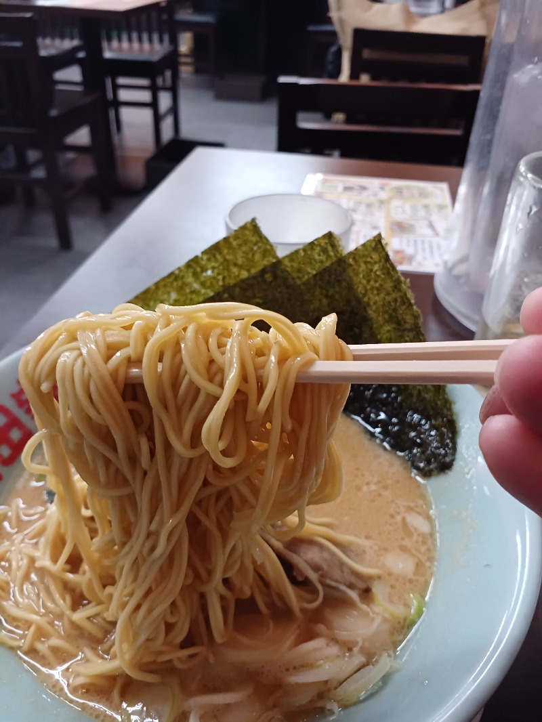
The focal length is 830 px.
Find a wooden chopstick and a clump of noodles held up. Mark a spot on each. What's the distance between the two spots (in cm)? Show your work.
Wooden chopstick: pixel (400, 364), depth ≈ 27.0 cm
Clump of noodles held up: pixel (171, 479), depth ≈ 28.9 cm
Gap in the image plane ≈ 8.6 cm
Depth gap = 28.9 − 27.0 = 1.9 cm
Distance = √(gap in the image plane² + depth gap²) = √(8.6² + 1.9²) = 8.8 cm
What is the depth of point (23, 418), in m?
0.355
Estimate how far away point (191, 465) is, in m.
0.290
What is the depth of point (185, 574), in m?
0.305
